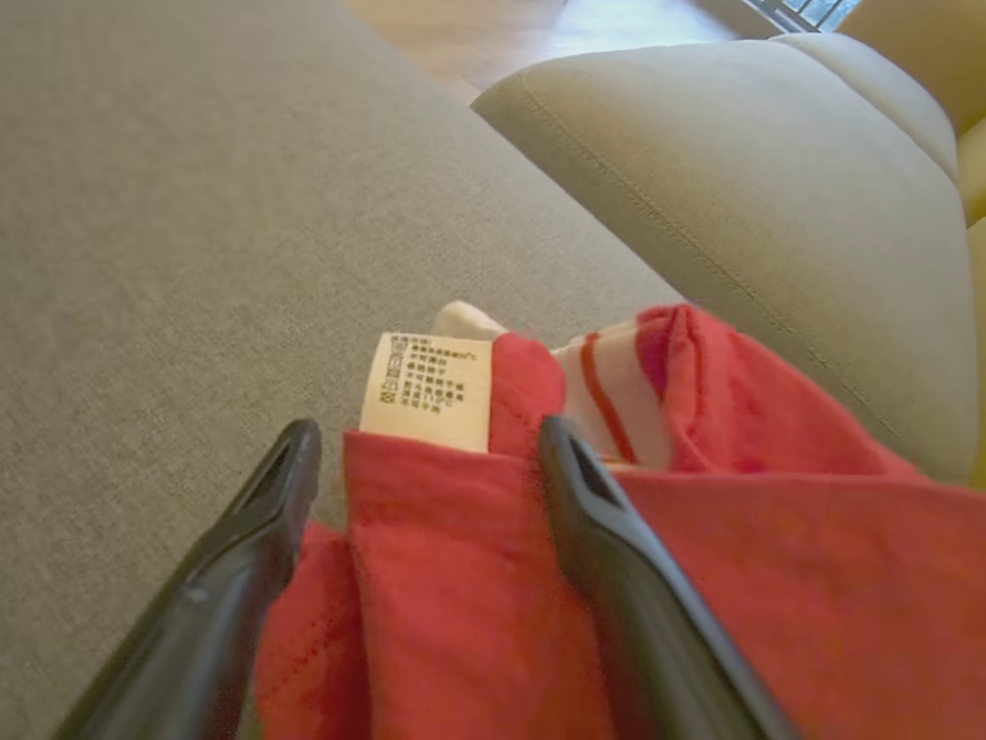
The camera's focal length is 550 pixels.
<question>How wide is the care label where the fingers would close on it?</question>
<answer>About 2.6 cm</answer>
